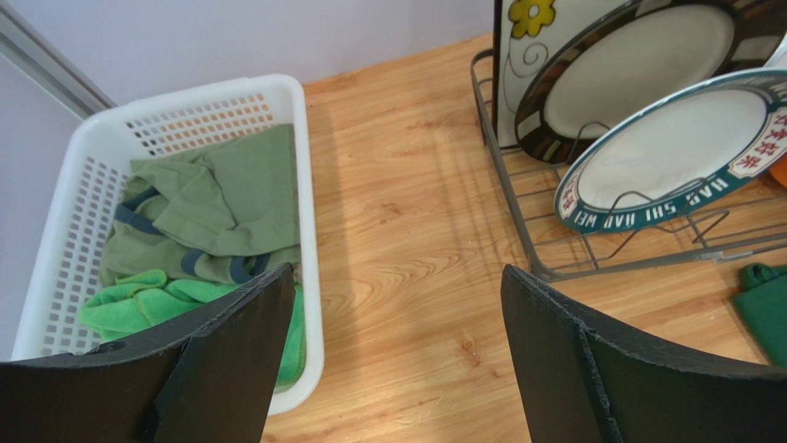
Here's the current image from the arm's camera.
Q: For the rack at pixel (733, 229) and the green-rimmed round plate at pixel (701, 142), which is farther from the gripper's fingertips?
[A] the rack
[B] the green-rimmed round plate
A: [A]
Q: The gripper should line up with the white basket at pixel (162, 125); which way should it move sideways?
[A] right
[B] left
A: [B]
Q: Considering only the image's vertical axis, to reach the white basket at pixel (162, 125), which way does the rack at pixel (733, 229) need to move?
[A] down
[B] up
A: [B]
